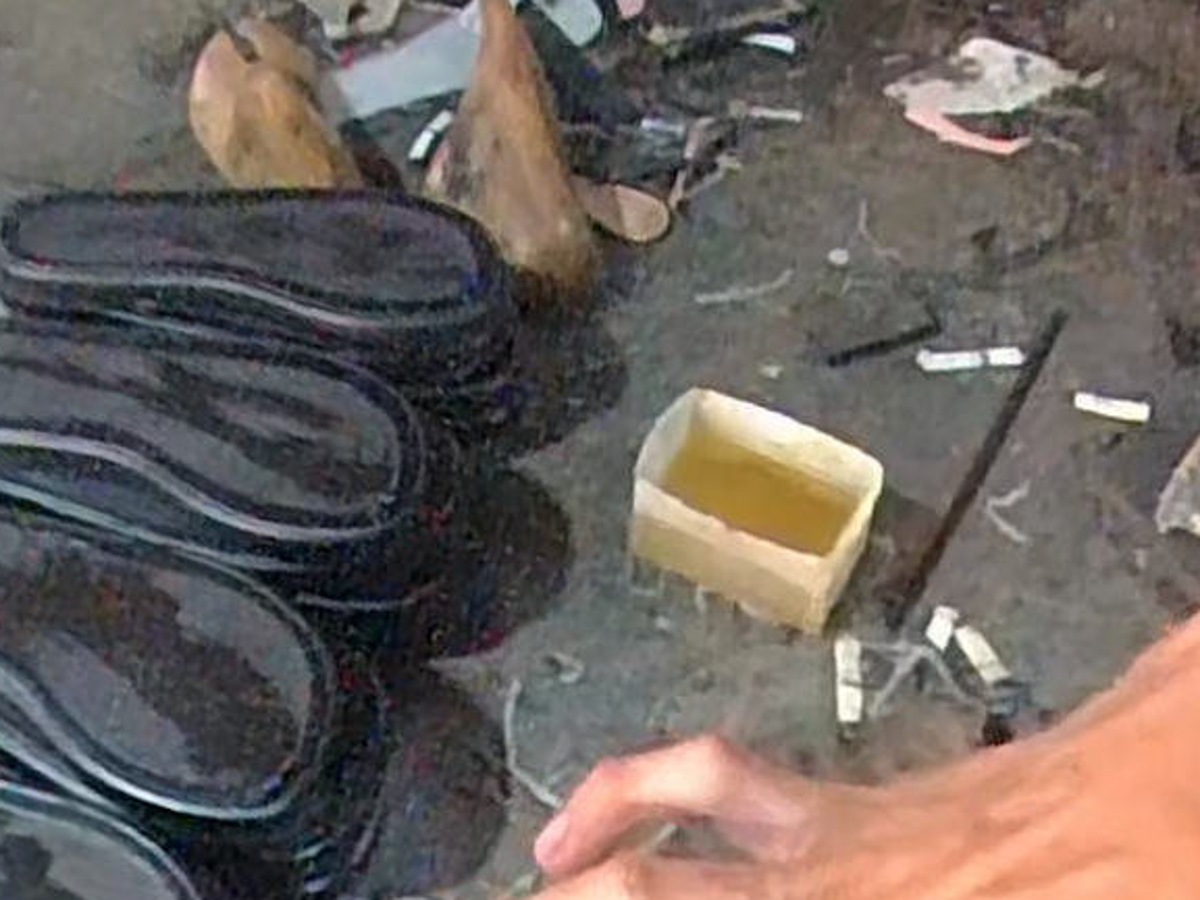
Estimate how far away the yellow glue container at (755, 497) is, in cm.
65.2
